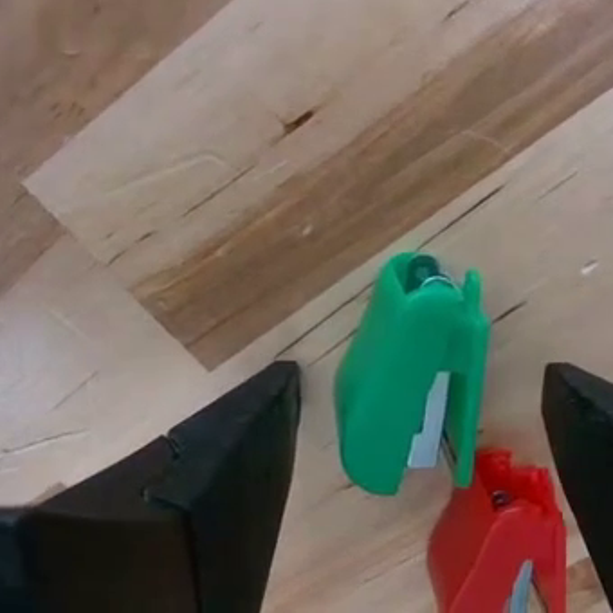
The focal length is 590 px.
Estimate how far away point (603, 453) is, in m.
0.08
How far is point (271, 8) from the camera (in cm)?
7.5
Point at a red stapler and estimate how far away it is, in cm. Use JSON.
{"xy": [498, 532], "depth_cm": 9.9}
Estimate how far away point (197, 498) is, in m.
0.06
